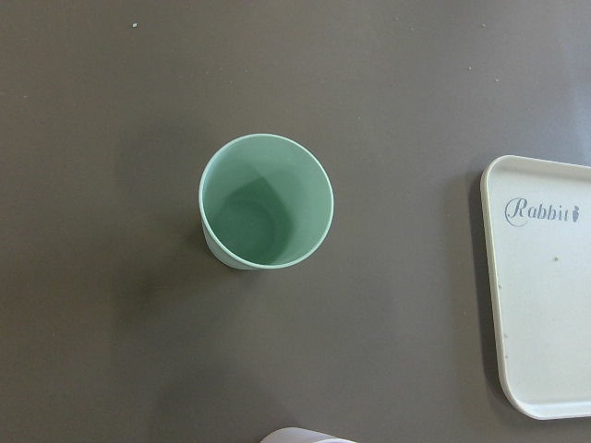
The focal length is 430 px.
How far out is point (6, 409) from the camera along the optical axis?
24.6 cm

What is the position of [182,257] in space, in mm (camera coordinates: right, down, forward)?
(-78, 23, 294)

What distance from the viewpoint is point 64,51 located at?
0.998 feet

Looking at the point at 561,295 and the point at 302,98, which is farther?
the point at 561,295

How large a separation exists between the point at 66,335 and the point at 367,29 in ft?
1.122

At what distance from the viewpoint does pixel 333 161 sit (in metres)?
0.346

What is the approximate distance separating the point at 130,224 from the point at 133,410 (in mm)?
118

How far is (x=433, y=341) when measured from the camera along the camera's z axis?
33.4 cm

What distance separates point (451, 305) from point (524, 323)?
2.78 inches

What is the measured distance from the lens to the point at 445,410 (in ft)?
1.059

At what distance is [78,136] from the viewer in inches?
11.56

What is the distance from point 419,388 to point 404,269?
0.089 metres

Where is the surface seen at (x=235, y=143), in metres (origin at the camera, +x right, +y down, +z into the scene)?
(-0.034, -0.044, 0.237)

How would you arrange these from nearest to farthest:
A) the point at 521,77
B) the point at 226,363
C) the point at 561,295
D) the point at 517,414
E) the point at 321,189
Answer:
the point at 321,189 < the point at 226,363 < the point at 517,414 < the point at 561,295 < the point at 521,77

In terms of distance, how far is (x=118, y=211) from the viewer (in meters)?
0.289

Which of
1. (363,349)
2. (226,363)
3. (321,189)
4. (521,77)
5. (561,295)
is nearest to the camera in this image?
(321,189)

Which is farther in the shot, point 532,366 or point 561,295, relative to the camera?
point 561,295

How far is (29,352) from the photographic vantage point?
10.06 inches

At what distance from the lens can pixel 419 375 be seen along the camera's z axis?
32.4cm

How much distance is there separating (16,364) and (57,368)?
2.3 cm

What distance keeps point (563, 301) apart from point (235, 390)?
29.5 centimetres

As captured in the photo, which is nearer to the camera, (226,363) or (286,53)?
(226,363)

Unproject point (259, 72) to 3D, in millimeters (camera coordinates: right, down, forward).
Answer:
(-29, -122, 346)
